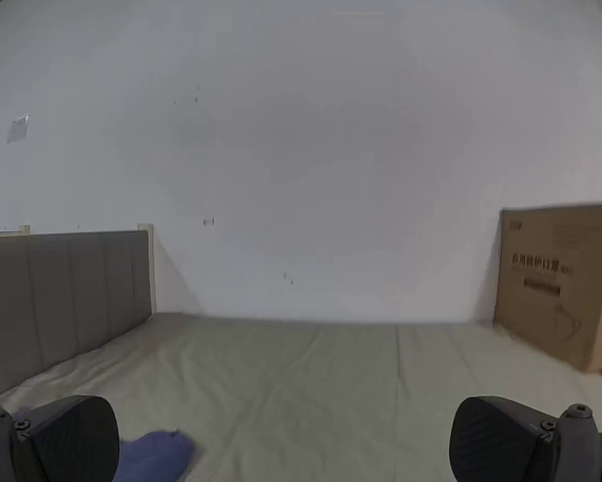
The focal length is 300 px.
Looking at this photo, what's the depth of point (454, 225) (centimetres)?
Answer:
113.6
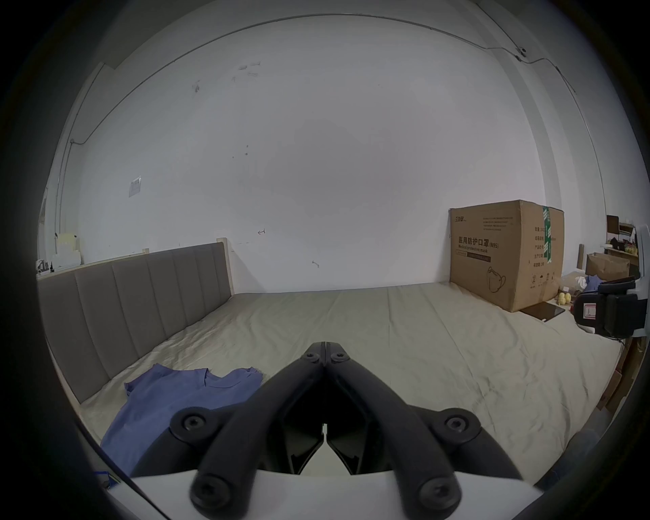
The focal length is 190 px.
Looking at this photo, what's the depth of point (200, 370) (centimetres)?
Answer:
42.1
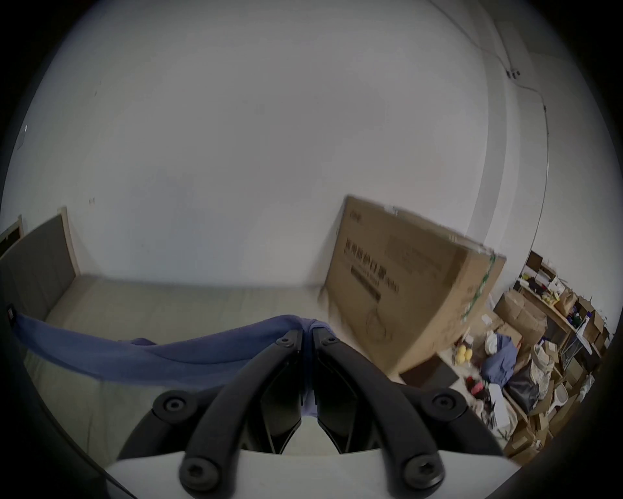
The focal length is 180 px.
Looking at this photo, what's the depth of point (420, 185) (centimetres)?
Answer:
91.3
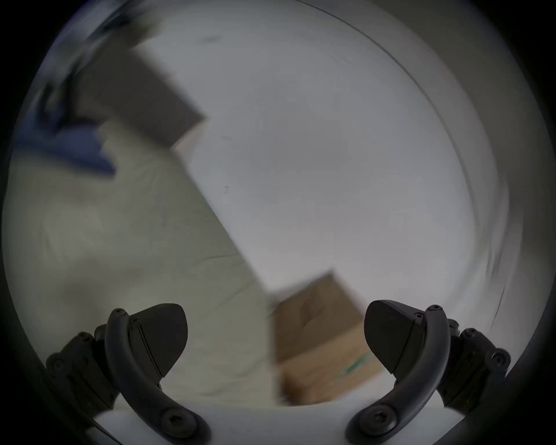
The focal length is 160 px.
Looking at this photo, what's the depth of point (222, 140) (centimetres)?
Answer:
110.0
